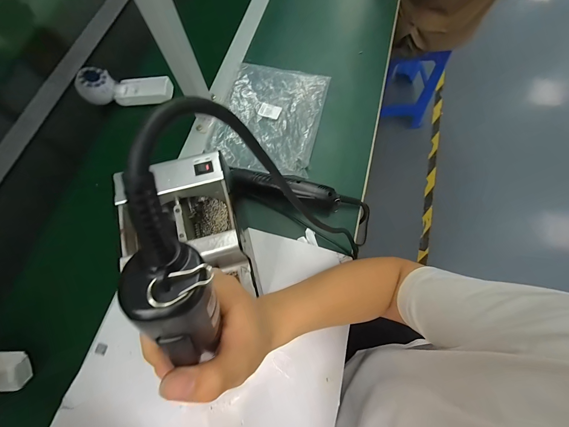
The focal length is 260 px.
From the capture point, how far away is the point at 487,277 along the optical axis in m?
1.83

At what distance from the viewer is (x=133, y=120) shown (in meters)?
0.52

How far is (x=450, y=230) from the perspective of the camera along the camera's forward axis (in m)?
1.93

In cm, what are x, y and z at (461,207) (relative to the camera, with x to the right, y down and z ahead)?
(125.0, -4.4, 183.8)

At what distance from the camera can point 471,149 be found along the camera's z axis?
1696 mm

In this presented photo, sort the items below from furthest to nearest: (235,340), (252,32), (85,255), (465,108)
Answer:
1. (465,108)
2. (252,32)
3. (85,255)
4. (235,340)

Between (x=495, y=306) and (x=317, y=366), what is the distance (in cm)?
22.9

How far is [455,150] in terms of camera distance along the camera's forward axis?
1.78 meters

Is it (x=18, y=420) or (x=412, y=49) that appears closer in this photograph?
(x=18, y=420)

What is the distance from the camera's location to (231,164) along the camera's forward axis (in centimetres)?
45.5

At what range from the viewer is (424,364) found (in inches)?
10.54

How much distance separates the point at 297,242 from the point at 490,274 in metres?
2.04

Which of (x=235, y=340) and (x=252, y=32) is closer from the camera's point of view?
(x=235, y=340)

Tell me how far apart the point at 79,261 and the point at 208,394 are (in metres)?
0.48

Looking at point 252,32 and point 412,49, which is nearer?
point 252,32

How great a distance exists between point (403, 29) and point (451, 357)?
104.0 cm

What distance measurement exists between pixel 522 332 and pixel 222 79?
1.906ft

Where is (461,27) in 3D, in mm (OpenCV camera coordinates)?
(649, -683, 954)

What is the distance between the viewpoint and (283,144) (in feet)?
1.55

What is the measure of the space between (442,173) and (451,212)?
11.49 inches

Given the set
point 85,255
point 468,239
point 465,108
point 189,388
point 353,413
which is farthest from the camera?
point 468,239

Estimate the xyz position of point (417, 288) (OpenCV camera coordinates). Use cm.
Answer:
(15.1, 8.6, 29.5)

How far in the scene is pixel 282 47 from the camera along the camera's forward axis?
0.74m
